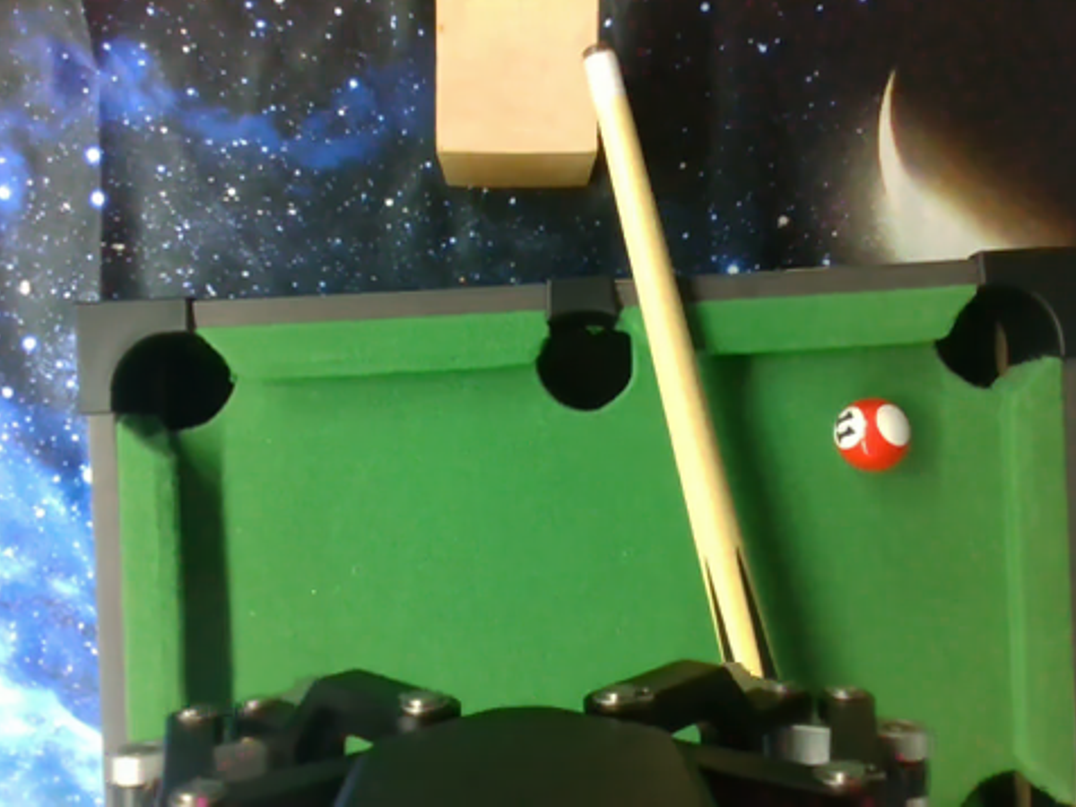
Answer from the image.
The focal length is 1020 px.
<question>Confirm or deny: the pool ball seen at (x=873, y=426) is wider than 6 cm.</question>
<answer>Nope</answer>
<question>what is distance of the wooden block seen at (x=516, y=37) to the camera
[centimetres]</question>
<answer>36.1 cm</answer>
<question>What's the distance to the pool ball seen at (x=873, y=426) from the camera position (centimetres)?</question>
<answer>34.3 cm</answer>
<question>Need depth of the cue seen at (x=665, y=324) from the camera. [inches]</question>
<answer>13.3 in</answer>
